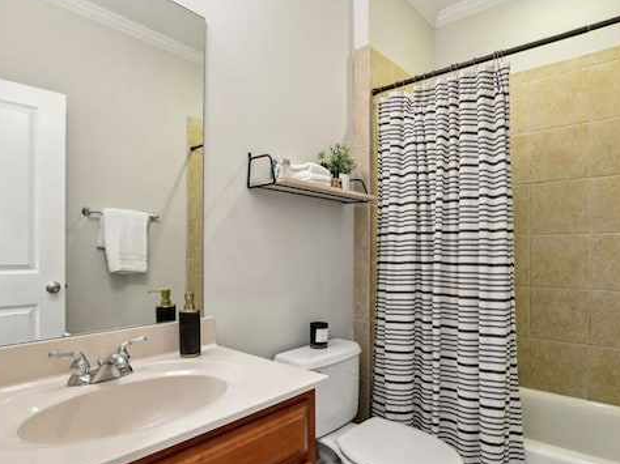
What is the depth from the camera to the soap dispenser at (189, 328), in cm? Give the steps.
Opposite edges: (189, 291), (190, 357)
True span across the line of sight ≈ 21.4 cm
Span in pixels = √((190 − 189)² + (357 − 291)²) = 66 px
Focal length ≈ 390 px
Distance = focal length × true span ÷ span in pixels = 390 × 21.4 ÷ 66 = 126.5 cm
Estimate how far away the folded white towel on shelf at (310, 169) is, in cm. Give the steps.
Opposite edges: (290, 167), (329, 171)
True span across the line of sight ≈ 16.4 cm
Span in pixels = √((329 − 290)² + (171 − 167)²) = 39 px
Distance = focal length × true span ÷ span in pixels = 390 × 16.4 ÷ 39 = 164.0 cm
